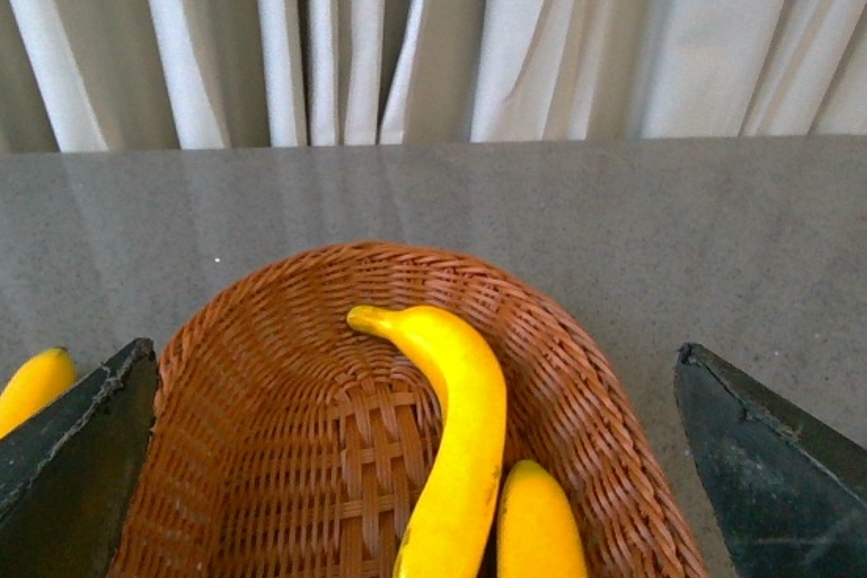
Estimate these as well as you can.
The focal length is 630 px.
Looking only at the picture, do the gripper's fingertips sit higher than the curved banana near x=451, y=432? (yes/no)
yes

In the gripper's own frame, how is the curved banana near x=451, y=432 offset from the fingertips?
33 mm right, 169 mm down and 133 mm forward

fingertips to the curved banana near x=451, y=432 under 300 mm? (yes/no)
yes

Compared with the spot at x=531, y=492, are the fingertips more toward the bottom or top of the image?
top

